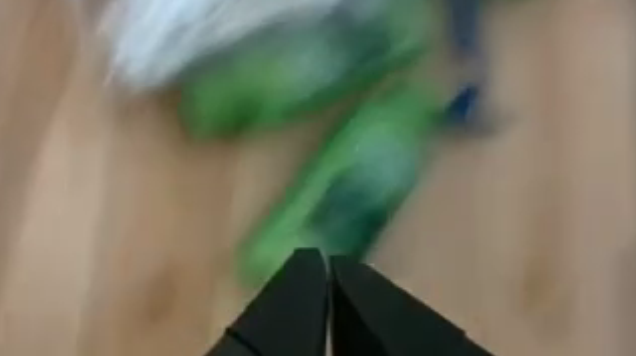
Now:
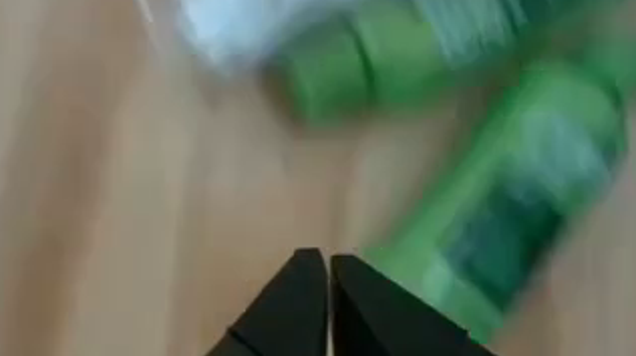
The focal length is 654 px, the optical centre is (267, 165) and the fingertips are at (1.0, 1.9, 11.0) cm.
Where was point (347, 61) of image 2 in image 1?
[231, 94]
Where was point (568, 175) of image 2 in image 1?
[387, 182]
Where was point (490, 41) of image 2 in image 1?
[330, 84]
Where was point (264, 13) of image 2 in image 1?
[174, 56]
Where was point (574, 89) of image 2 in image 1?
[390, 122]
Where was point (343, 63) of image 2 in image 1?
[228, 95]
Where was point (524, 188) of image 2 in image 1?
[358, 190]
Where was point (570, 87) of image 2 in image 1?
[387, 119]
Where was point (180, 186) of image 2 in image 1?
[101, 178]
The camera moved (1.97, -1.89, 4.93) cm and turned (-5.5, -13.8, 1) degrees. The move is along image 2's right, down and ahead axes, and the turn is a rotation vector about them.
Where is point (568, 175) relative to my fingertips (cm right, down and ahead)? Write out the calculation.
Match in image 1: (387, 182)
Lens distortion: small
Without the rotation = (387, 182) rotated by (5.5, 13.8, -1) degrees = (561, 114)
Parallax in y = 114 − 175 = -61 px
Pixels from centre = 114 − 165 = -51 px
Depth = (focal length × move down − pixels from centre × move ahead) / parallax = (654 × (-1.89) − (-51) × 4.93) / (-61) = (-1236.06 − (-251.43)) / (-61) = -984.63 / (-61) = 16.1 cm
Right of the camera = (x − centre x) × depth / focal length = (568 − 267) × 16.1 / 654 = 7.4 cm
Down from the camera = (y − centre y) × depth / focal length = (175 − 165) × 16.1 / 654 = 0.2 cm
From the fingertips = (right, down, depth) − fingertips = (7.4, 0.2, 16.1) − (1.0, 1.9, 11.0) = (6.4, -1.7, 5.1) cm
Would closing now pinch that exact spot? no
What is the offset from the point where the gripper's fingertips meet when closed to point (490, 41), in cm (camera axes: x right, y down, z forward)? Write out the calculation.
Match in image 1: (330, 84)
Lens distortion: small
Without the rotation = (330, 84) rotated by (5.5, 13.8, -1) degrees = (497, 10)
Parallax in y = 10 − 41 = -31 px
Pixels from centre = 10 − 165 = -155 px
Depth = (focal length × move down − pixels from centre × move ahead) / parallax = (654 × (-1.89) − (-155) × 4.93) / (-31) = (-1236.06 − (-764.15)) / (-31) = -471.91 / (-31) = 15.2 cm
Right of the camera = (x − centre x) × depth / focal length = (490 − 267) × 15.2 / 654 = 5.2 cm
Down from the camera = (y − centre y) × depth / focal length = (41 − 165) × 15.2 / 654 = -2.9 cm
From the fingertips = (right, down, depth) − fingertips = (5.2, -2.9, 15.2) − (1.0, 1.9, 11.0) = (4.2, -4.8, 4.2) cm
Would closing now pinch that exact spot? no
